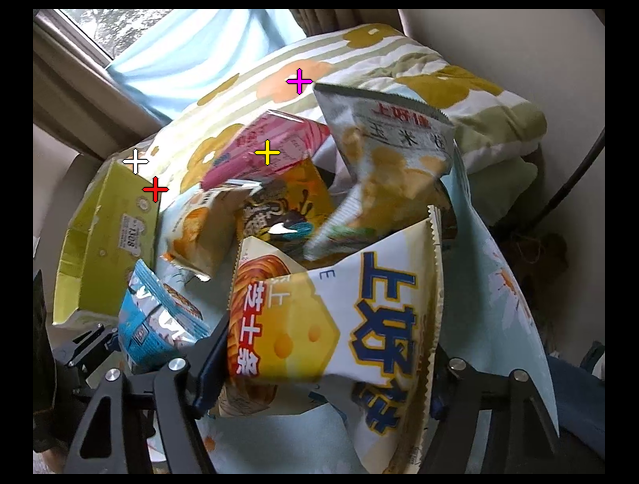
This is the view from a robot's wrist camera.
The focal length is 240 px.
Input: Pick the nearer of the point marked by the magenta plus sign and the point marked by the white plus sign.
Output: the point marked by the magenta plus sign
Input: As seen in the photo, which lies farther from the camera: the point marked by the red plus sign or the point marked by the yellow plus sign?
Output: the point marked by the red plus sign
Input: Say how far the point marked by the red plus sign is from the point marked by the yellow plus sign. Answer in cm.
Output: 30.0 centimetres
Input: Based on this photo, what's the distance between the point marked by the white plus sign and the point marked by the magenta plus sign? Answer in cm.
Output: 105.6 centimetres
